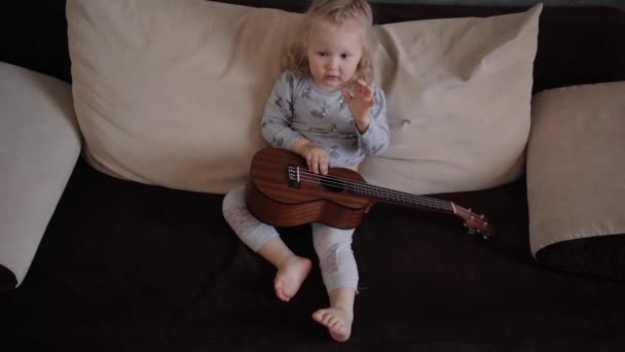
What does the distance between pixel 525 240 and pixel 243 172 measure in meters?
0.78

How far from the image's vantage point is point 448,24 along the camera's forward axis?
1460 millimetres

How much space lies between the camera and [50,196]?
4.20 feet

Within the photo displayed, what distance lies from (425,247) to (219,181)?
0.58m

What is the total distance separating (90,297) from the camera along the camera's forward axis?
47.2 inches

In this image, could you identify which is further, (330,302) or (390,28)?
(390,28)

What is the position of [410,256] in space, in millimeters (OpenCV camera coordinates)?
(250, 205, 1336)

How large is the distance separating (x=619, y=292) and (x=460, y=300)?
385mm

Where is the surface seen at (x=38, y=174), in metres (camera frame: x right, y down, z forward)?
(-0.66, 0.00, 1.27)

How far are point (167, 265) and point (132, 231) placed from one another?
15cm

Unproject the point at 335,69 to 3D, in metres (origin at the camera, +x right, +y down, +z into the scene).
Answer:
(0.06, -0.26, 1.26)

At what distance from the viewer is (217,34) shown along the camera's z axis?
1408 millimetres

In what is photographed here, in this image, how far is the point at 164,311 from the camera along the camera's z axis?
46.7 inches

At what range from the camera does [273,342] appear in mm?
1156

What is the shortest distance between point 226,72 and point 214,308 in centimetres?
61

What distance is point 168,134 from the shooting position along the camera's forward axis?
1396 mm

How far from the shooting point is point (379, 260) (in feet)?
4.35

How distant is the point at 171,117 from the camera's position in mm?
1385

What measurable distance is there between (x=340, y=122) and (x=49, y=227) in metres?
0.80
